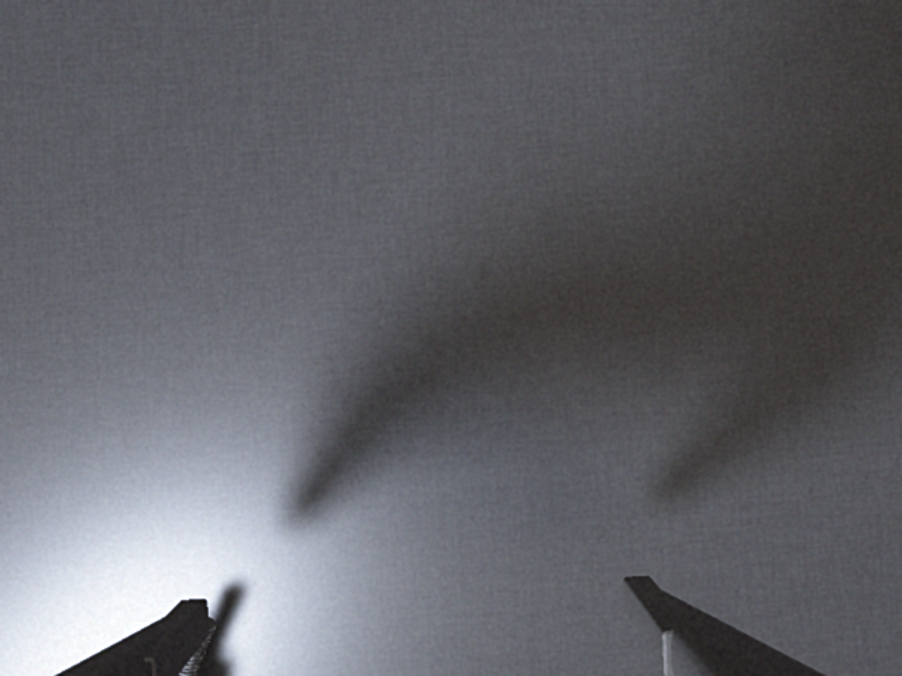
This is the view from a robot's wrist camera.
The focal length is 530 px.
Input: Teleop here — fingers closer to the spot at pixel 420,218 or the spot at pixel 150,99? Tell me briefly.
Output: Looks like the spot at pixel 420,218.
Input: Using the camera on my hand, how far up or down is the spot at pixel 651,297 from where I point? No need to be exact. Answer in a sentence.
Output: Shift 3 inches up to line up.
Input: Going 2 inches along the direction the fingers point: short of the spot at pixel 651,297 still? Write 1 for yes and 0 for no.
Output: 0
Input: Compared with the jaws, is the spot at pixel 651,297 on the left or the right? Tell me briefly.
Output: Right.
